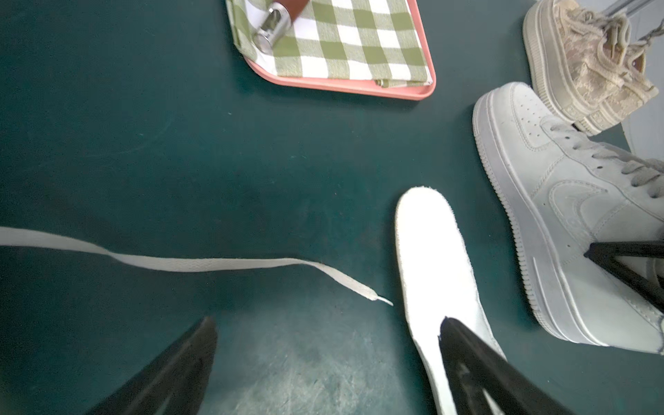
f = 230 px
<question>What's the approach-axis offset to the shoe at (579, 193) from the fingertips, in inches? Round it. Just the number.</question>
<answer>6</answer>
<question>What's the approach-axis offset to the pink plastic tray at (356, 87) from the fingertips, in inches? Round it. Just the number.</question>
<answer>7</answer>
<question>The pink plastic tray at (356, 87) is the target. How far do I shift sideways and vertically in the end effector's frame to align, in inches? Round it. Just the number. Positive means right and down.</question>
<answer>(+1, -3)</answer>
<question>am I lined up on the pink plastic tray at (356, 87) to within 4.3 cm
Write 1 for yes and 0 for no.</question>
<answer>0</answer>
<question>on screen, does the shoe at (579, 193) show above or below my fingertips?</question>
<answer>above</answer>
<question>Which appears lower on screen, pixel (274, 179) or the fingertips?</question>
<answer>the fingertips</answer>
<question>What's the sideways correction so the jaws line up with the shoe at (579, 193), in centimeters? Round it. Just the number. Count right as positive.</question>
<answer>+25</answer>
